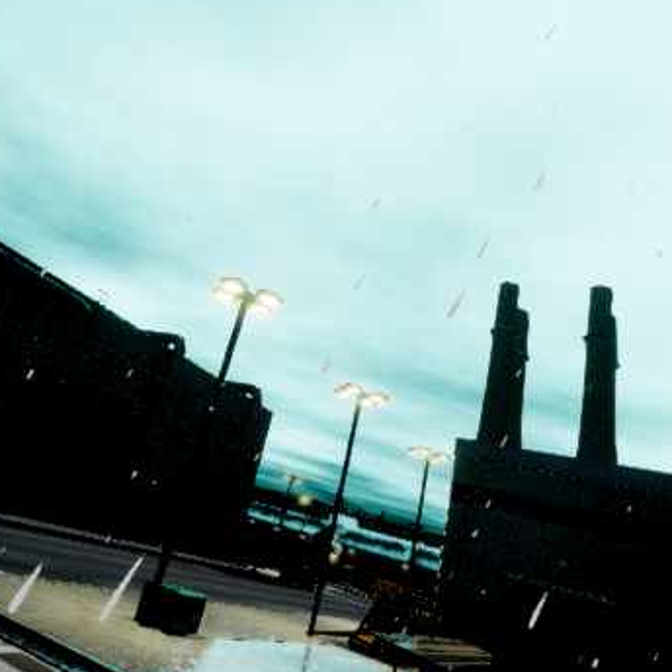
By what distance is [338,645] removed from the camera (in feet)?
90.7

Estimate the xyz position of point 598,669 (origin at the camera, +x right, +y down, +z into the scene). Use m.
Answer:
(5.82, 7.27, 16.29)

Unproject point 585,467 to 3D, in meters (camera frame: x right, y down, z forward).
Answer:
(12.88, 6.45, 35.85)

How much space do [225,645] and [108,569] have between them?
14.2 metres

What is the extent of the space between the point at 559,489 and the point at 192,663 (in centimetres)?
2543

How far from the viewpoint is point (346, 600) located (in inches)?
2659

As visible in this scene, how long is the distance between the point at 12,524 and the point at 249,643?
2238 centimetres

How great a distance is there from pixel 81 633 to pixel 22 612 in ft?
5.04

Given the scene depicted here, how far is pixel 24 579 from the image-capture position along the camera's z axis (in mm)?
19485

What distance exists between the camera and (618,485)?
35.2m

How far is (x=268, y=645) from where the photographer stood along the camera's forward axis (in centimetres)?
2196

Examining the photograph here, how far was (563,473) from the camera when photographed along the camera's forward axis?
3616cm

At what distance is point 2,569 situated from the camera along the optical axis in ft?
71.9

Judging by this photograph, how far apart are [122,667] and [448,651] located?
39.9ft

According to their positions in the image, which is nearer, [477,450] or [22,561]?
[22,561]

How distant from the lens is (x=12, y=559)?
2475 centimetres

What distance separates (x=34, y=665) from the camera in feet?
41.3

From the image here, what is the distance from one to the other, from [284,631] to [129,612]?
330 inches

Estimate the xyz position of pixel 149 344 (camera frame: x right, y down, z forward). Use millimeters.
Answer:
(-15705, 376, 51818)
